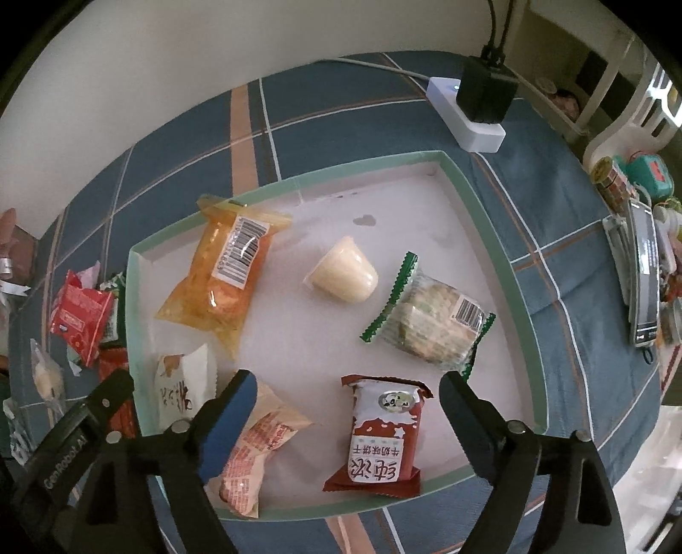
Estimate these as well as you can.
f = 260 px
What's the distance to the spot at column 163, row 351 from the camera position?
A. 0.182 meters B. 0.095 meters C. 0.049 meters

A

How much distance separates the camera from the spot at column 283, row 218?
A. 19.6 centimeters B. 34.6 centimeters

A

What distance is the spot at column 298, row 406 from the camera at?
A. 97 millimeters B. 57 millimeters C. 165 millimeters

C

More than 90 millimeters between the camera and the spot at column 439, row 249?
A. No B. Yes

B

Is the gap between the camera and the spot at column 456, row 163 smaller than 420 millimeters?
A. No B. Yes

B

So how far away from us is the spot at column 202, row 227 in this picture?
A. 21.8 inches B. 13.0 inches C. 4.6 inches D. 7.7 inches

D

